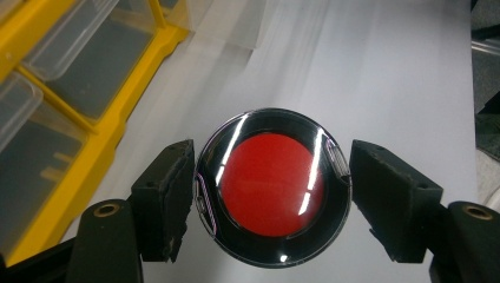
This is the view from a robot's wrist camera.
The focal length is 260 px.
The physical width of the round red-faced disc @ (271, 184) comes out to 32 millimetres.
Seen from the camera, the round red-faced disc @ (271, 184) lies at a depth of 83 millimetres.
